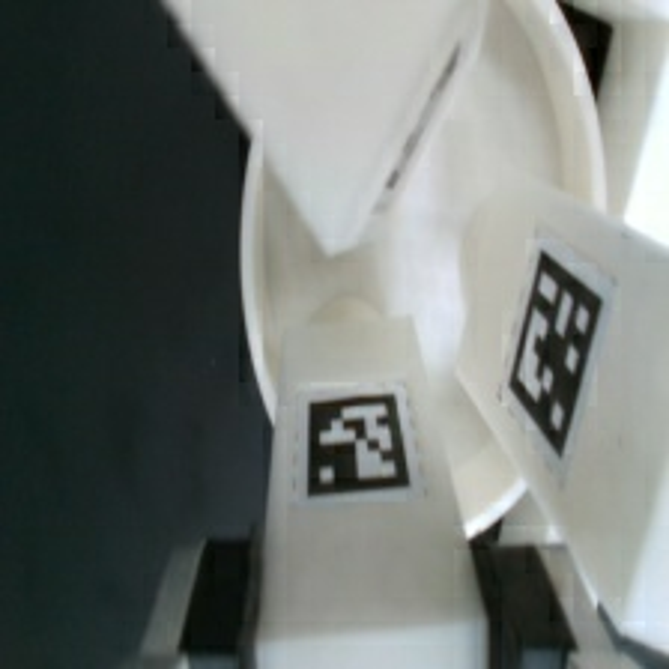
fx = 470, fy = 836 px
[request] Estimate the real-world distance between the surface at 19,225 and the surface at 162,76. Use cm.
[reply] Straight line: 6.2 cm.
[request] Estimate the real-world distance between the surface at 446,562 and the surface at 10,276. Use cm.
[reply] Straight line: 16.7 cm.
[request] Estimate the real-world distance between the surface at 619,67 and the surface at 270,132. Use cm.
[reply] Straight line: 12.5 cm.
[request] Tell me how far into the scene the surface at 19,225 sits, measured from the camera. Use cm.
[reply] The surface at 19,225 sits about 16.6 cm away.
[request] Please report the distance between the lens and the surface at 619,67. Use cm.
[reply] Somewhere near 14.4 cm.
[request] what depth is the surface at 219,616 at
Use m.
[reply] Somewhere near 0.074 m.
